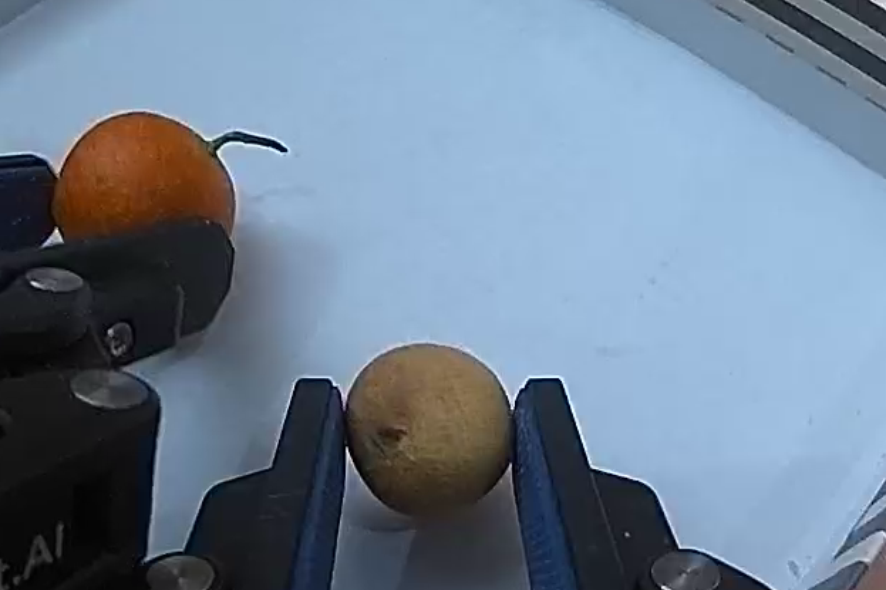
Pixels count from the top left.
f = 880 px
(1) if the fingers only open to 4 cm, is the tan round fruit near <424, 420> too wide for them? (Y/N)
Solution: N.
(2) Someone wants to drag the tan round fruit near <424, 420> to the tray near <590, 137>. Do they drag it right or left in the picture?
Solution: right
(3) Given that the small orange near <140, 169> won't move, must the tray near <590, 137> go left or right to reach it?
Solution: left
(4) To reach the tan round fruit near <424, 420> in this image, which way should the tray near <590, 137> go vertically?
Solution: down
